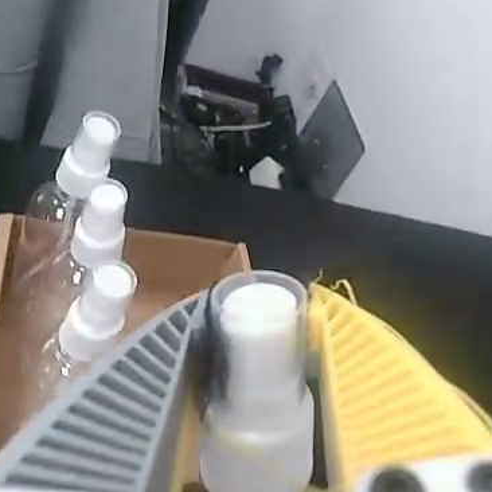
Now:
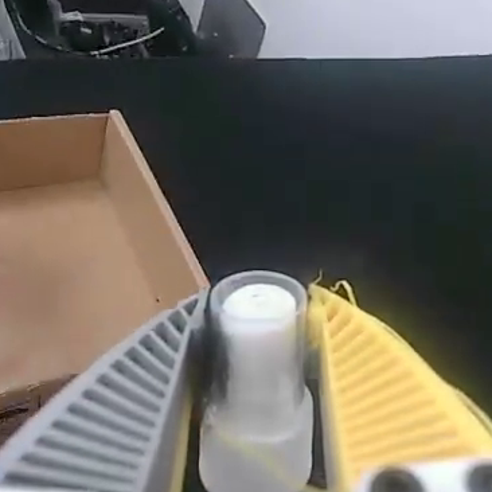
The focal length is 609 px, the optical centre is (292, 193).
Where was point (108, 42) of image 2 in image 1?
[218, 121]
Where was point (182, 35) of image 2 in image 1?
[285, 134]
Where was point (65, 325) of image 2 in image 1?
hidden
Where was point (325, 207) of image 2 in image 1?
hidden
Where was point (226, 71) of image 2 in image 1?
[332, 214]
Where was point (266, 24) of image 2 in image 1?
[366, 147]
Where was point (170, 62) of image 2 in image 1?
[286, 195]
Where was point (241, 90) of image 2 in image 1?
[341, 235]
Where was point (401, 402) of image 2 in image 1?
on the gripper
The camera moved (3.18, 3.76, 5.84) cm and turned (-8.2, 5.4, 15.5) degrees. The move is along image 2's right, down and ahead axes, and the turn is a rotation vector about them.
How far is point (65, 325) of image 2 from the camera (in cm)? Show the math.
In image 1: hidden, so can't triangulate
Estimated depth ≈ 30.4 cm
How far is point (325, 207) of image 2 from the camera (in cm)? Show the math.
In image 1: hidden, so can't triangulate
Estimated depth ≈ 42.6 cm
